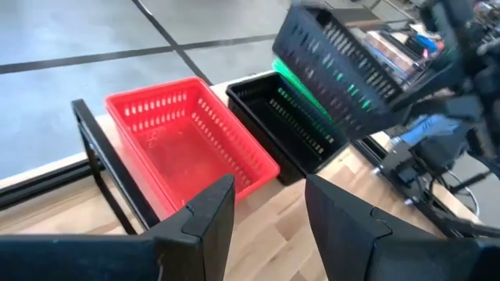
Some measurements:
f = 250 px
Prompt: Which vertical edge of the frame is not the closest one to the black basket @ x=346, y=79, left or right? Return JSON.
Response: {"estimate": "left"}

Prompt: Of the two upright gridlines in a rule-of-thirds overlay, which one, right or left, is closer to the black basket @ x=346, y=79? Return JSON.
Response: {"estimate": "right"}

